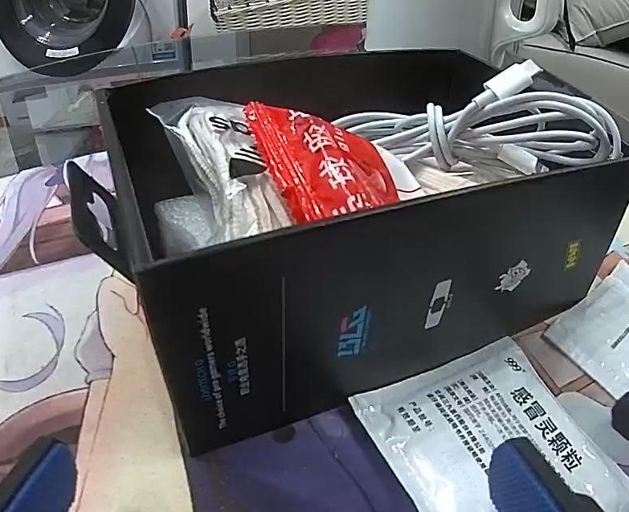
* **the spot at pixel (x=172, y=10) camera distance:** 1189 mm
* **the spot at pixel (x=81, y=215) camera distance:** 130 mm
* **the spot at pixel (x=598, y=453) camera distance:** 134 mm
